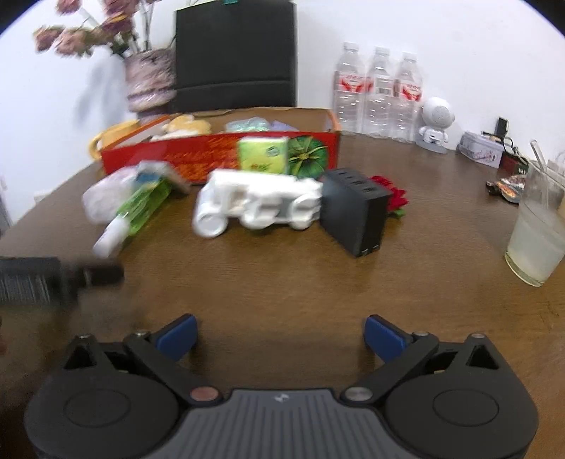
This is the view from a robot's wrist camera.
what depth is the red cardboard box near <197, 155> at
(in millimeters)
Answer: The red cardboard box near <197, 155> sits about 283 mm away.
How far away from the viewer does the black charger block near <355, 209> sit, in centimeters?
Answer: I'd estimate 19.1 cm.
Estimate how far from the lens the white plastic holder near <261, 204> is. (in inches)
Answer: That's 8.1 in.
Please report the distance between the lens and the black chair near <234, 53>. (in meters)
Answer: It's roughly 0.395 m from the lens.
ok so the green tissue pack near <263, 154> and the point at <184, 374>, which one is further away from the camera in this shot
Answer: The green tissue pack near <263, 154> lies farther out.
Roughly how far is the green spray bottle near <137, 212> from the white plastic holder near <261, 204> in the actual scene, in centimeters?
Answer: Looks like 13.1 cm.
